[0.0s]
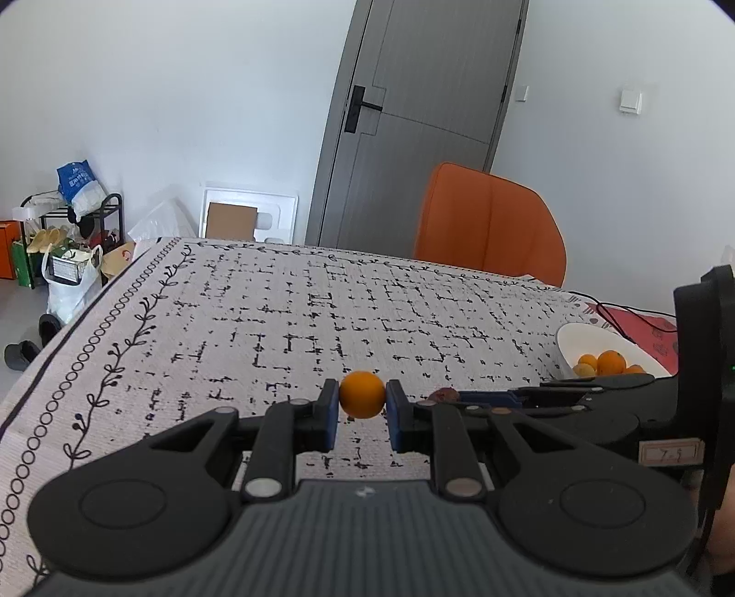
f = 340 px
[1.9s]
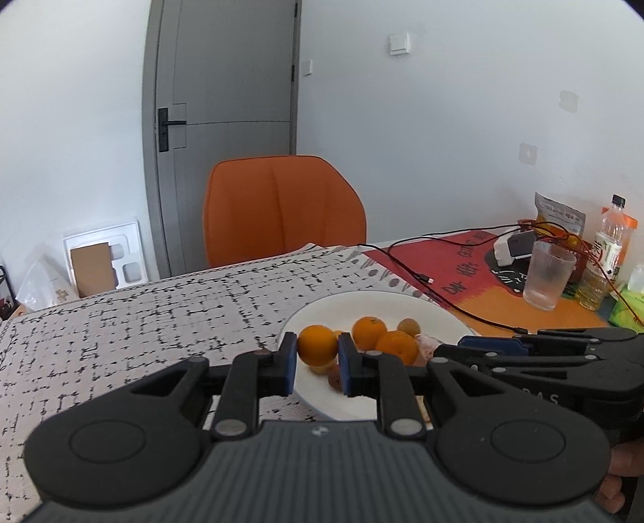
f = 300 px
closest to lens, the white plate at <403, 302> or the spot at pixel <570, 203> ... the white plate at <403, 302>
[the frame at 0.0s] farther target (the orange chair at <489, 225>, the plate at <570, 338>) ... the orange chair
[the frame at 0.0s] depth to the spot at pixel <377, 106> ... 141 cm
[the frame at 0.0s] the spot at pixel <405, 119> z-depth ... 146 cm
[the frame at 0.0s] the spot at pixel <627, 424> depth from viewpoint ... 11 cm
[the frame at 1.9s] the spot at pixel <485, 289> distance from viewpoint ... 47 cm
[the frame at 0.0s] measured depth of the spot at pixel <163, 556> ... 4 cm
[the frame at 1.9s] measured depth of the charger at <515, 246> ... 53 cm
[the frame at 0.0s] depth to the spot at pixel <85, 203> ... 115 cm
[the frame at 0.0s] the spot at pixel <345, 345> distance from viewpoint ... 28 cm
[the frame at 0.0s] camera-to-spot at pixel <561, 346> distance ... 30 cm
